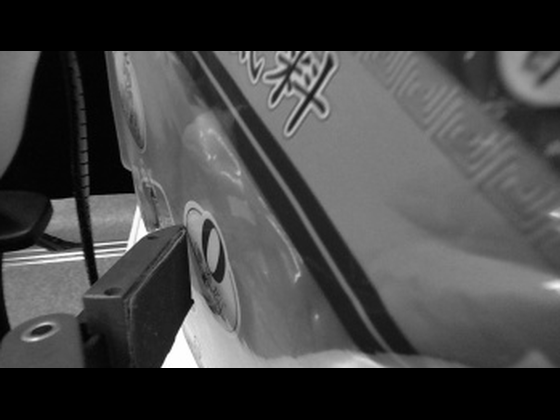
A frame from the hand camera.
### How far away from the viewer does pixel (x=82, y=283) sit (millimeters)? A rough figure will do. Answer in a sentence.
The depth at pixel (x=82, y=283) is 1167mm.

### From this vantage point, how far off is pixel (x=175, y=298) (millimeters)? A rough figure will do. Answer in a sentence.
The range from the camera to pixel (x=175, y=298) is 96mm.

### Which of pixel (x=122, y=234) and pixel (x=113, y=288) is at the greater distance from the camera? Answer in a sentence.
As for pixel (x=122, y=234) and pixel (x=113, y=288), the farther away is pixel (x=122, y=234).

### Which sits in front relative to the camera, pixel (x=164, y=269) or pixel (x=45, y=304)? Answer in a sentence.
When pixel (x=164, y=269) and pixel (x=45, y=304) are compared by distance to the camera, the closer is pixel (x=164, y=269).

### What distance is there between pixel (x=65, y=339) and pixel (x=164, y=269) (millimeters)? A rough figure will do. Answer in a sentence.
The distance separating pixel (x=65, y=339) and pixel (x=164, y=269) is roughly 28mm.

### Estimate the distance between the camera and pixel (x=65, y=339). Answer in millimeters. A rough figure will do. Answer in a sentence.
The estimated depth of pixel (x=65, y=339) from the camera is 65mm.

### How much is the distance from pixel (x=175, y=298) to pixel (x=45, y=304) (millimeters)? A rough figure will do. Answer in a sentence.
The straight-line distance between pixel (x=175, y=298) and pixel (x=45, y=304) is 1263mm.

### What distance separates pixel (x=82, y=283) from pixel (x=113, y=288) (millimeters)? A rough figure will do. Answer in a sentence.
The estimated distance from pixel (x=113, y=288) to pixel (x=82, y=283) is 1285mm.

